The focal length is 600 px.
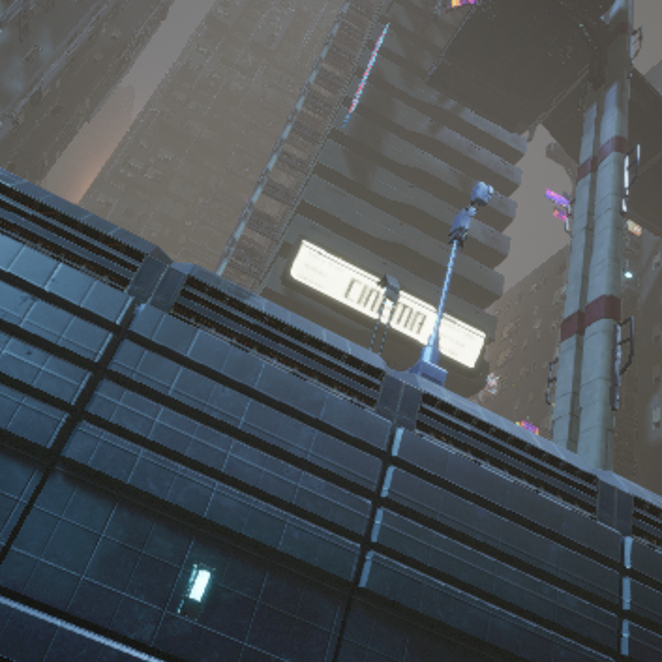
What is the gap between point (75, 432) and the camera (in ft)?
32.9

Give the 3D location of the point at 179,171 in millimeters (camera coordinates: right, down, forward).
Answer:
(-16680, -16937, 65076)

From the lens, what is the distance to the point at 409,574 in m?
11.5

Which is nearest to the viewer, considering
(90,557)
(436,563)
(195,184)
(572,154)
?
(90,557)

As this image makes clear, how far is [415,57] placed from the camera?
1631 inches

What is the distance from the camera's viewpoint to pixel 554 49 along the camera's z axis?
3629 centimetres

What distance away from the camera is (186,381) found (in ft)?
37.4

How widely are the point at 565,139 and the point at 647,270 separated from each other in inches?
410

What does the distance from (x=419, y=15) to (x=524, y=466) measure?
3900cm

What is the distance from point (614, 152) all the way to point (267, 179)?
18068 mm

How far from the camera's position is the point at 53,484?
9.62 meters

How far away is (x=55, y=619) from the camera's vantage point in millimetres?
8555

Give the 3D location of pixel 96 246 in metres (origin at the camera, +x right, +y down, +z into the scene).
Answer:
(-5.03, -1.78, 12.48)

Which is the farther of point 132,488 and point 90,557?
point 132,488

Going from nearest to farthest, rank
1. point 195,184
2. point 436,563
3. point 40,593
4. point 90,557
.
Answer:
1. point 40,593
2. point 90,557
3. point 436,563
4. point 195,184

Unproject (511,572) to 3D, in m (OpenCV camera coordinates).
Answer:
(3.63, 5.02, 12.49)

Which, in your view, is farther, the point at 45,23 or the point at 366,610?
the point at 45,23

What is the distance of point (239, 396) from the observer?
11726 millimetres

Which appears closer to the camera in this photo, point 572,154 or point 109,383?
point 109,383

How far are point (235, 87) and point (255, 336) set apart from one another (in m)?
69.0

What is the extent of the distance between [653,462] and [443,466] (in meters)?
25.4

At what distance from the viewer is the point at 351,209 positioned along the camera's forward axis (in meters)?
32.6

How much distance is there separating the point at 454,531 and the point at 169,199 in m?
56.9
